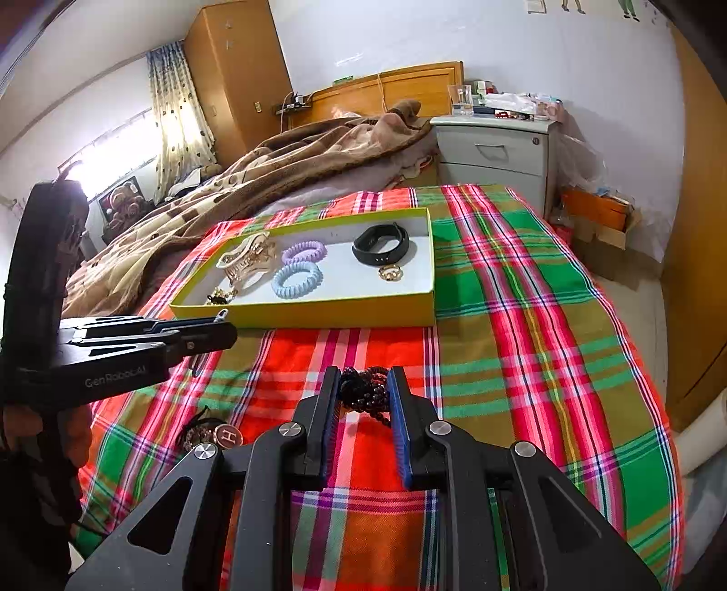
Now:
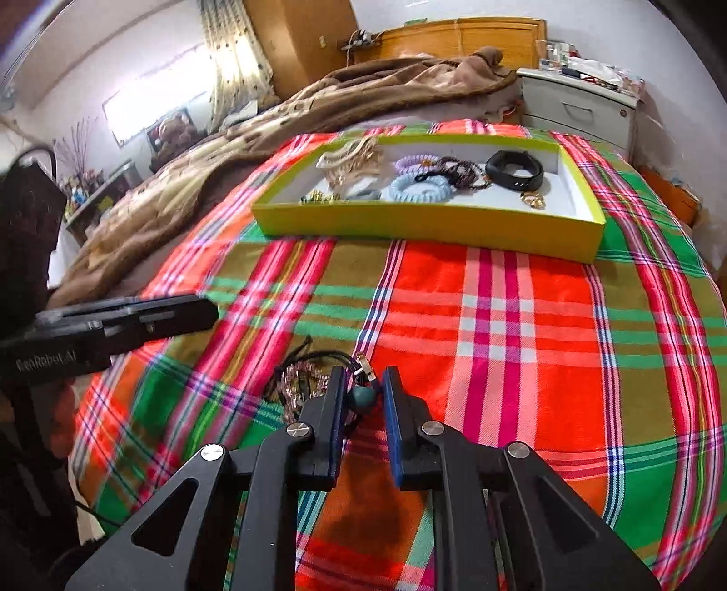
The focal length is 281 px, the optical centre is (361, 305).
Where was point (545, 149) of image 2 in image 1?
[416, 215]
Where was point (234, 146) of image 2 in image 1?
[174, 225]
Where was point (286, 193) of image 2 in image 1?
[196, 292]
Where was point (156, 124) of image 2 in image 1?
[107, 192]
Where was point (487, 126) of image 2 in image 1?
[378, 195]
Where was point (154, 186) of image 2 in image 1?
[105, 261]
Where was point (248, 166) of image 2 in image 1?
[181, 251]
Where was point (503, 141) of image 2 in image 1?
[377, 215]
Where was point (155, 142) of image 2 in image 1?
[106, 211]
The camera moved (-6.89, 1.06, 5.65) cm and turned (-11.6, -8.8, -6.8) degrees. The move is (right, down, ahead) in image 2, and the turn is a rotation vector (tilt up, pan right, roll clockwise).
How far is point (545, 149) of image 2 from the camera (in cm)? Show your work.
In image 1: (416, 215)
Lens distortion: too large to triangulate
Estimated depth ≈ 20.5 cm
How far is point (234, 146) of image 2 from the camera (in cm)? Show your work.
In image 1: (174, 225)
Lens distortion: too large to triangulate
Estimated depth ≈ 77.7 cm
